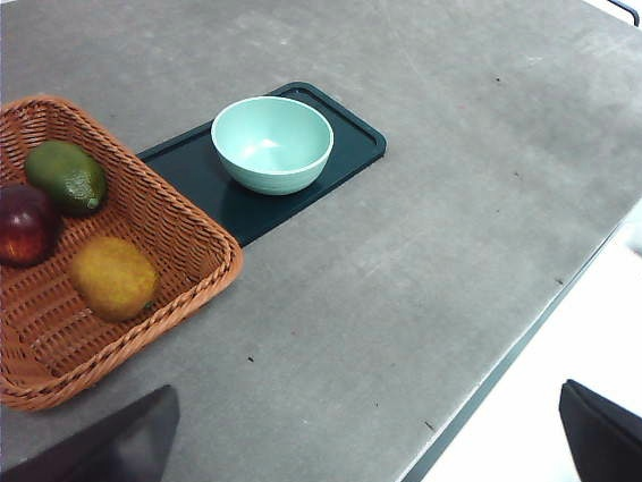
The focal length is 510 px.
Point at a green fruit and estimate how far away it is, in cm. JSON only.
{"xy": [66, 174], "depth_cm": 44.7}
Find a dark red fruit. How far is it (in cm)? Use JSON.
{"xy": [25, 222], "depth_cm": 41.2}
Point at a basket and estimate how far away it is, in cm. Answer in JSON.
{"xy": [216, 251], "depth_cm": 42.6}
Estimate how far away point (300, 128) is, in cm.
56.5
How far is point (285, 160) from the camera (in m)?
0.573
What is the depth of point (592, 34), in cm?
86.9
